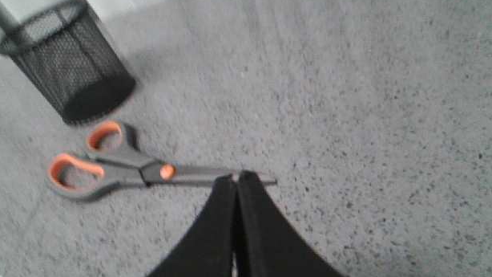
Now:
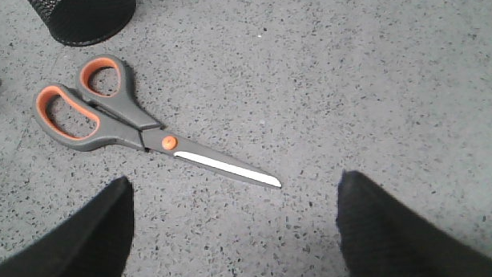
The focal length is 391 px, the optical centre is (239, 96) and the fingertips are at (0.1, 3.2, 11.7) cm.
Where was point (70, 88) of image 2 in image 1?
[78, 154]
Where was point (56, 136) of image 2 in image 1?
[65, 194]
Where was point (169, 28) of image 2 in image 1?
[164, 90]
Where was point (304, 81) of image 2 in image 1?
[285, 95]
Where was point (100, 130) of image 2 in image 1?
[104, 178]
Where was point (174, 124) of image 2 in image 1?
[172, 158]
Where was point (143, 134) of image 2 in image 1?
[143, 171]
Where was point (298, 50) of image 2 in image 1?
[277, 75]
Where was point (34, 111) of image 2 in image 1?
[46, 180]
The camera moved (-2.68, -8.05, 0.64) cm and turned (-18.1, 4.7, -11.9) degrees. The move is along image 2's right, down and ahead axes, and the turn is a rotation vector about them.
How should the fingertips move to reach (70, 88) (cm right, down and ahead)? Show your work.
In image 1: (78, 154)
Lens distortion: small
With the camera's turn undone = (78, 154) rotated by (18.1, -4.7, 11.9) degrees = (40, -10)
Disparity in y = -10 - 88 = -98 px
Pixels from centre = -10 - 96 = -106 px
Depth = (focal length * move down - pixels from centre * move ahead) / disparity = (391 * (-8.05) - (-106) * 0.64) / (-98) = (-3147.55 - (-67.84)) / (-98) = -3079.71 / (-98) = 31.4 cm
Right of the camera = (x - centre x) * depth / focal length = (70 - 239) * 31.4 / 391 = -13.6 cm
Down from the camera = (y - centre y) * depth / focal length = (88 - 96) * 31.4 / 391 = -0.6 cm
From the fingertips = (right, down, depth) - fingertips = (-13.6, -0.6, 31.4) - (0.1, 3.2, 11.7) = (-13.7, -3.8, 19.7) cm
Between the fingers? no
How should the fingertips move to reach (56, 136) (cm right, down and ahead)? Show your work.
In image 1: (65, 194)
Lens distortion: small
With the camera's turn undone = (65, 194) rotated by (18.1, -4.7, 11.9) degrees = (24, 28)
Disparity in y = 28 - 136 = -108 px
Pixels from centre = 28 - 96 = -68 px
Depth = (focal length * move down - pixels from centre * move ahead) / disparity = (391 * (-8.05) - (-68) * 0.64) / (-108) = (-3147.55 - (-43.52)) / (-108) = -3104.03 / (-108) = 28.7 cm
Right of the camera: about -13.3 cm
Down from the camera: about 2.9 cm
From the fingertips = (right, down, depth) - fingertips = (-13.3, 2.9, 28.7) - (0.1, 3.2, 11.7) = (-13.4, -0.3, 17.0) cm
Between the fingers? no
